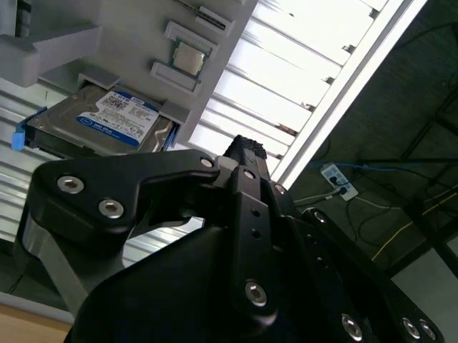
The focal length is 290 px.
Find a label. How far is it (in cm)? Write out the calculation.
Position in the image: (126, 118)
Opposite edges: (96, 105), (150, 128)
Apparent size = sqrt((150 - 96)^2 + (128 - 105)^2) = 59 px
Actual size: about 5.7 cm
Distance = focal length * actual size / apparent size = 290 * 5.7 / 59 = 28.0 cm
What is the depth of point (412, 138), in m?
1.253
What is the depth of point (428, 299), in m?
1.476
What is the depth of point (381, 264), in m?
1.700
